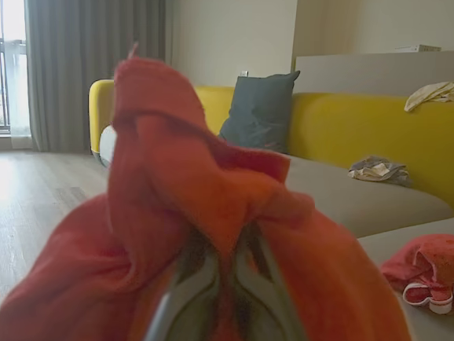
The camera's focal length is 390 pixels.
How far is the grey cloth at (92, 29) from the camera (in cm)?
342.7
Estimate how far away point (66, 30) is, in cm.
323.6
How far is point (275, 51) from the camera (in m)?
2.62
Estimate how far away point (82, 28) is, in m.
3.31
